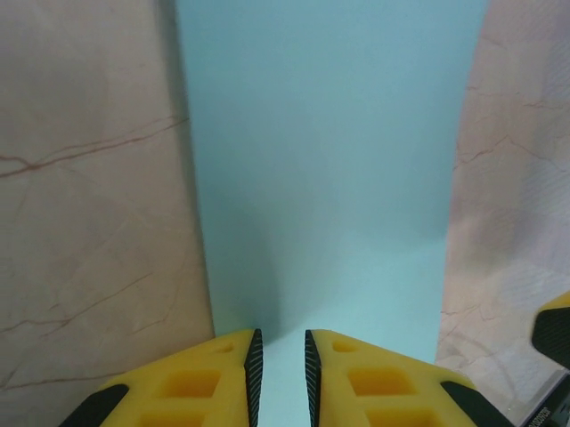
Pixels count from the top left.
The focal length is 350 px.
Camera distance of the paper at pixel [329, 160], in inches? It's roughly 3.7 in from the lens.
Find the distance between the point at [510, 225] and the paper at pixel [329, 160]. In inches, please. Estimated: 5.3 in.
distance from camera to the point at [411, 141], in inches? The camera is 4.4 in from the point at [411, 141].
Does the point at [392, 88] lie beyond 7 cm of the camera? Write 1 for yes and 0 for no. 1
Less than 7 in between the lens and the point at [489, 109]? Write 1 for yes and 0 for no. 1
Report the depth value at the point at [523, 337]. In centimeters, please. Estimated at 24.1 cm.
